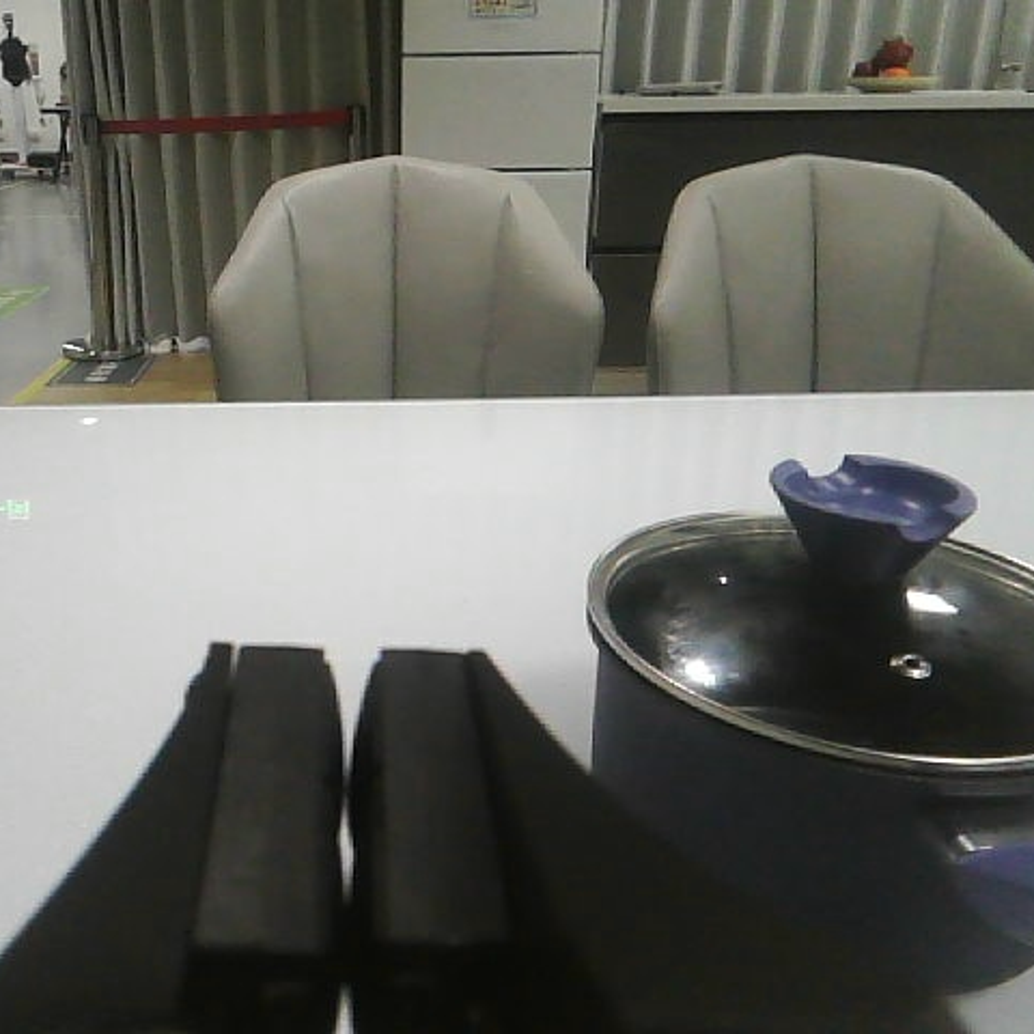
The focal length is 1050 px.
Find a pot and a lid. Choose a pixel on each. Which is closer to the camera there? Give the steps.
Pot: pixel (826, 785), depth ~ 29.2 cm
Lid: pixel (966, 655), depth ~ 32.6 cm
Comparison: 29.2 < 32.6
Answer: pot
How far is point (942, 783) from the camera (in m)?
0.28
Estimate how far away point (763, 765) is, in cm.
30.0
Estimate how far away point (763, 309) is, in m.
1.33
